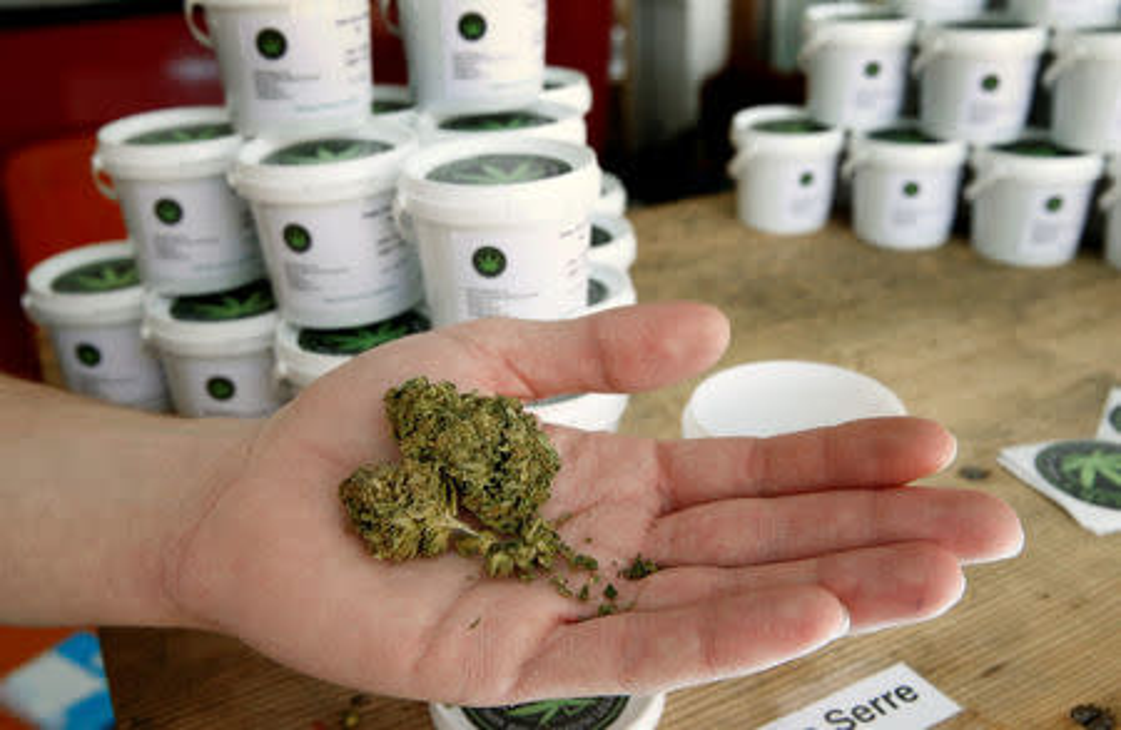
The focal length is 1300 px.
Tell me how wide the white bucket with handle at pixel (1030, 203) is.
95 millimetres
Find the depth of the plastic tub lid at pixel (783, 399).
628 millimetres
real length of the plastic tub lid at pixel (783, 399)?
100 millimetres
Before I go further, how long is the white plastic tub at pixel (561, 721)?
85 millimetres
